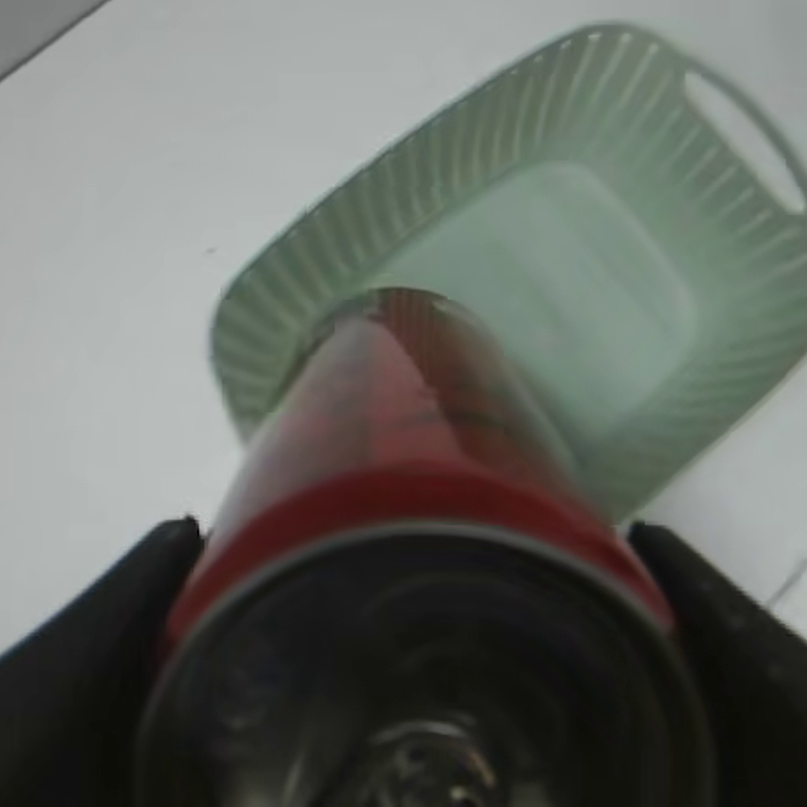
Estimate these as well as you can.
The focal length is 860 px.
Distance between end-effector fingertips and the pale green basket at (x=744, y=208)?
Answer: around 12.0 inches
